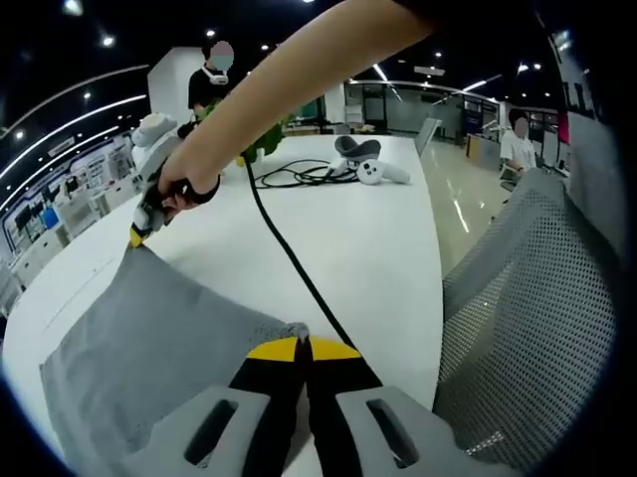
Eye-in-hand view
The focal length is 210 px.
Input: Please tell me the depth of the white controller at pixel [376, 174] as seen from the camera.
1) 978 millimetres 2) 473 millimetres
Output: 2
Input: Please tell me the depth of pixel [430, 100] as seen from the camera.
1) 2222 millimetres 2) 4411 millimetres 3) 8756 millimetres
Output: 2
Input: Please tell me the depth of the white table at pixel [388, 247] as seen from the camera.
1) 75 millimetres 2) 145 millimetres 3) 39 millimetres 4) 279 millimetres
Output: 4
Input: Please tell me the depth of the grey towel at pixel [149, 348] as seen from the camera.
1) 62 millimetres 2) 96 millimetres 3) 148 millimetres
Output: 3
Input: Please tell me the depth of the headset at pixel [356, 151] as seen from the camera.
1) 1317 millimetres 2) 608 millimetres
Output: 2
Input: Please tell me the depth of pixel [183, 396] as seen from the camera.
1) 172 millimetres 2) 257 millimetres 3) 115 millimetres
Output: 3
